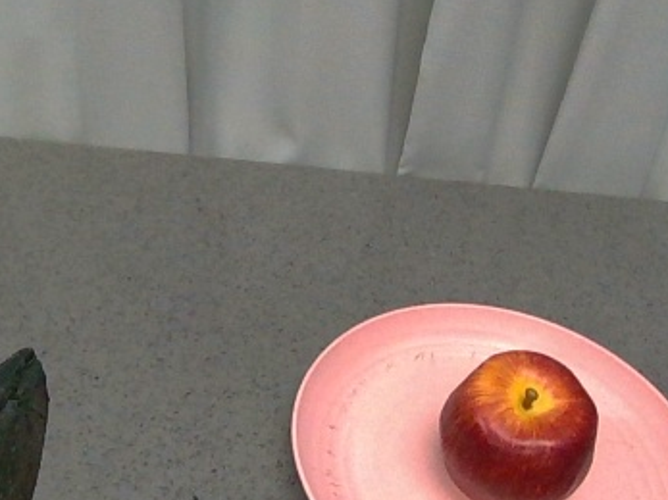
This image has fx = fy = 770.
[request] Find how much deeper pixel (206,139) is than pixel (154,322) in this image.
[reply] Approx. 21.4 cm.
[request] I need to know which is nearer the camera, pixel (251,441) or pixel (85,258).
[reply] Pixel (251,441).
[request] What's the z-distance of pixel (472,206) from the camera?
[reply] Approx. 69.9 cm.
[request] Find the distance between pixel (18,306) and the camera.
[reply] Approx. 53.8 cm.
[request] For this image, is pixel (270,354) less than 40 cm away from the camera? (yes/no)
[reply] No.
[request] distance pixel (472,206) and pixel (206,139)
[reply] Approx. 26.3 cm.
